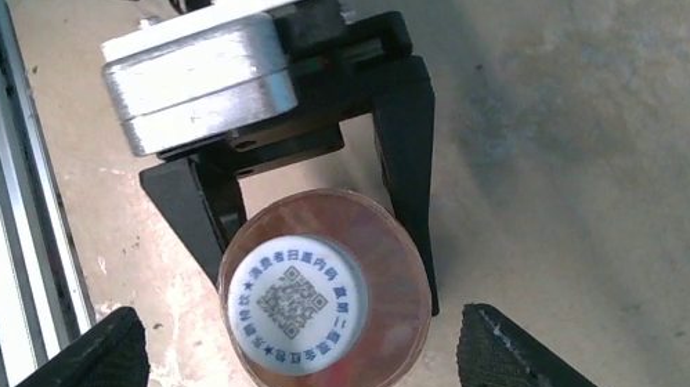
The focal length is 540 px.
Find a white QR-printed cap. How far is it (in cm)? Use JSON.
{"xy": [299, 290], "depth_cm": 11.3}
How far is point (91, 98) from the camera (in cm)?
36.6
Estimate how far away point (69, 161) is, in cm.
35.8
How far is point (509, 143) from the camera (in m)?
0.297
